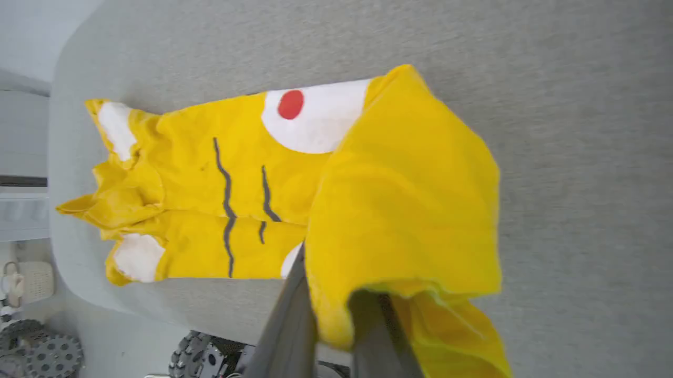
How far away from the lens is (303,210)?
17.9 cm

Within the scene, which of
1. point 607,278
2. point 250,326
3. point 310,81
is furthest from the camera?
point 250,326

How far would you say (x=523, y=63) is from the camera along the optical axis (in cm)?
13.3

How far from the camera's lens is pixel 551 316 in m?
0.130

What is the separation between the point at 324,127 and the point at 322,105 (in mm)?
15

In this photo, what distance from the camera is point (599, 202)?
0.121 m

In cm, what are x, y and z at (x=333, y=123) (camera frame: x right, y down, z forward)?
(-0.1, -4.2, 16.8)

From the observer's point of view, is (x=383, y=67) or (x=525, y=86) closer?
(x=525, y=86)

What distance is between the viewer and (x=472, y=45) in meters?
0.144

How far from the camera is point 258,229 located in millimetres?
204

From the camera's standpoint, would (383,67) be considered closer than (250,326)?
Yes

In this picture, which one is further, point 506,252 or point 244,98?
point 244,98

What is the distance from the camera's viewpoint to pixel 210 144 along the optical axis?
8.56 inches

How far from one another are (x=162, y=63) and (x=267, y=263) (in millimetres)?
233

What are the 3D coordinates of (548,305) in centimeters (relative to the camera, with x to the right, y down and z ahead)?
(11.1, 6.2, 13.1)

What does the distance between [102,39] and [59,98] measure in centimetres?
15.7

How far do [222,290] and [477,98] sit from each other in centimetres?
25.0

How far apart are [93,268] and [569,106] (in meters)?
0.532

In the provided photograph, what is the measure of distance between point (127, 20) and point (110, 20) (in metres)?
0.062

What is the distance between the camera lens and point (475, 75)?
5.62 inches

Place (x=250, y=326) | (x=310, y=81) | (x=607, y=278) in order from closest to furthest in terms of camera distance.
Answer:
(x=607, y=278), (x=310, y=81), (x=250, y=326)

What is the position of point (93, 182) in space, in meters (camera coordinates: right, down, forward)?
(-0.317, -0.005, 0.330)

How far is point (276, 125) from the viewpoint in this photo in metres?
0.188
